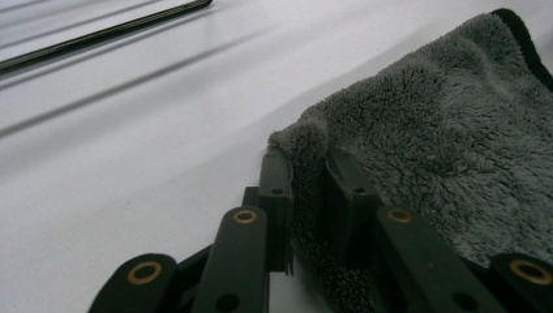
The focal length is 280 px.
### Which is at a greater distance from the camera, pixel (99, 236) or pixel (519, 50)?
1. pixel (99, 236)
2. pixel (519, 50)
2.

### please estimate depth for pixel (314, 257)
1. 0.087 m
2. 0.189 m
1.

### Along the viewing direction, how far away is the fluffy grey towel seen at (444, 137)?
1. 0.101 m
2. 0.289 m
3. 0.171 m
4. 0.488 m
1.

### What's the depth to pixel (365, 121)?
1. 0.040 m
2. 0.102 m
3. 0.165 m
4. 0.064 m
2.

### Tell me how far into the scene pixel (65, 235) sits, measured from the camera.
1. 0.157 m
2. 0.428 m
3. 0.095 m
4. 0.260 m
3.

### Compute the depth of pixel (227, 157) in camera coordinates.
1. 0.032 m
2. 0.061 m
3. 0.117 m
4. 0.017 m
3.

